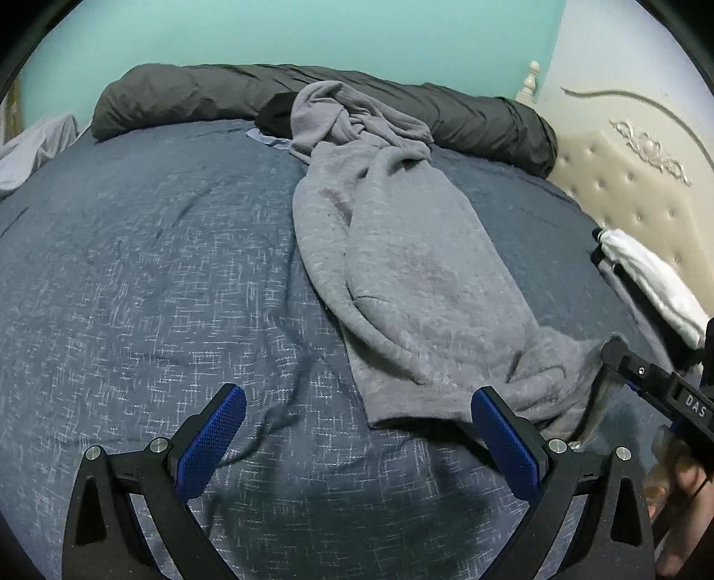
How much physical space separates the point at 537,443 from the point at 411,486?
0.114 metres

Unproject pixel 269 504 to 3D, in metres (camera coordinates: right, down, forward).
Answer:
(-0.051, 0.122, 0.118)

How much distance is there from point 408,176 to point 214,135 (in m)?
0.475

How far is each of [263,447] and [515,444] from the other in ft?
0.461

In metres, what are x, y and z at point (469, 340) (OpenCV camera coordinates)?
(0.090, 0.040, 0.208)

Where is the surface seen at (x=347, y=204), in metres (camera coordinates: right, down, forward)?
(-0.011, -0.100, 0.316)

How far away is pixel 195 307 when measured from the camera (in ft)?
0.667

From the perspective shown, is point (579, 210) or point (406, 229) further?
point (579, 210)

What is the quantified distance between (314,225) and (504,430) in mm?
258

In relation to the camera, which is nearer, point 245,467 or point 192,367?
point 245,467

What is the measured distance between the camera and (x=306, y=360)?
7.64 inches

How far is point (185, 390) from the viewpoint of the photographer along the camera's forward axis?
0.155 metres

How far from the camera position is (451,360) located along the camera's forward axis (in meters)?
0.193

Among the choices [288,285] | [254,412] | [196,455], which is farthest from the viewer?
[288,285]

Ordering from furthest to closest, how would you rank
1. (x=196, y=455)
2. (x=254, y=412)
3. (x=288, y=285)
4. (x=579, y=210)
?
(x=579, y=210), (x=288, y=285), (x=254, y=412), (x=196, y=455)

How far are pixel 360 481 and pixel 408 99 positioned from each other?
946 millimetres

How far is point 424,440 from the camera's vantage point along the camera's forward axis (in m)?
0.169

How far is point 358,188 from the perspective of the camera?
33.8 centimetres

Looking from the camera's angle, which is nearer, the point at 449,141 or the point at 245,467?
the point at 245,467

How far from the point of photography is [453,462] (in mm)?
157

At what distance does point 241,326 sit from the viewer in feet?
0.662

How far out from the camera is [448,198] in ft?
1.266

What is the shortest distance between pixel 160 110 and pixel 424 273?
868 mm
